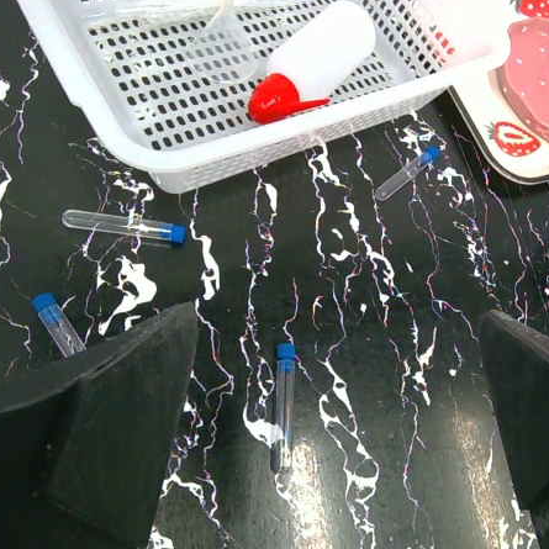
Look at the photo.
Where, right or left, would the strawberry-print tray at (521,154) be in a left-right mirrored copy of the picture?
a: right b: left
b: left
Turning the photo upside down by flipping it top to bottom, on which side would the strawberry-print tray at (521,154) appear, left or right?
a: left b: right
b: right
